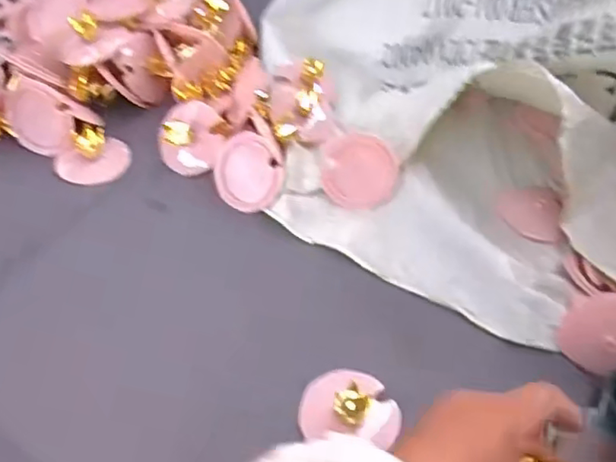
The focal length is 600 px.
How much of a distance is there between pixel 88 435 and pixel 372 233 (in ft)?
1.006

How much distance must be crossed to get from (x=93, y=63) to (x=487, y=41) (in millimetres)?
451

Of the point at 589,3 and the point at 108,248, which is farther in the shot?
the point at 589,3

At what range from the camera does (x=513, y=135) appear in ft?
2.391

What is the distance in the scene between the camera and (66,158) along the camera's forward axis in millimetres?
618

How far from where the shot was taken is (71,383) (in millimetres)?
499

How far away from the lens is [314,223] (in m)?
0.592

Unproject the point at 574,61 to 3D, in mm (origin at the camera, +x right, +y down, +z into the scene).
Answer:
(278, -176, 629)

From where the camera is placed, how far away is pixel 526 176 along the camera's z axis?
0.690 m

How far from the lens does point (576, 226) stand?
0.591 metres

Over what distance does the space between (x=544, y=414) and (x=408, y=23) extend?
559 millimetres

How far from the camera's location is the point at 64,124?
1.997 feet

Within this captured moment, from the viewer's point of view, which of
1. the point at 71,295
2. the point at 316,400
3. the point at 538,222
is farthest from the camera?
the point at 538,222

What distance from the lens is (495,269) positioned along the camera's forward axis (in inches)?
21.68

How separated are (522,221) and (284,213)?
0.249 m

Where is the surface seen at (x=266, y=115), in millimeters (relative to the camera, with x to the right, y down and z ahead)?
(-44, -124, 647)

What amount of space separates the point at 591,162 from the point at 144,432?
47.6cm

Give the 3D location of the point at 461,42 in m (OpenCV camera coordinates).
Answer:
(0.187, -0.231, 0.738)

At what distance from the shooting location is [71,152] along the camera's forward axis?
2.022 feet

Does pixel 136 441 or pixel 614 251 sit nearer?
pixel 136 441

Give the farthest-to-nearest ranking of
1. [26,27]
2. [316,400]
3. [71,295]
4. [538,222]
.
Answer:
[26,27], [538,222], [71,295], [316,400]

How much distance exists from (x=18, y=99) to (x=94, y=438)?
1.138ft

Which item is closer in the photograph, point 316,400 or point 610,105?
point 316,400
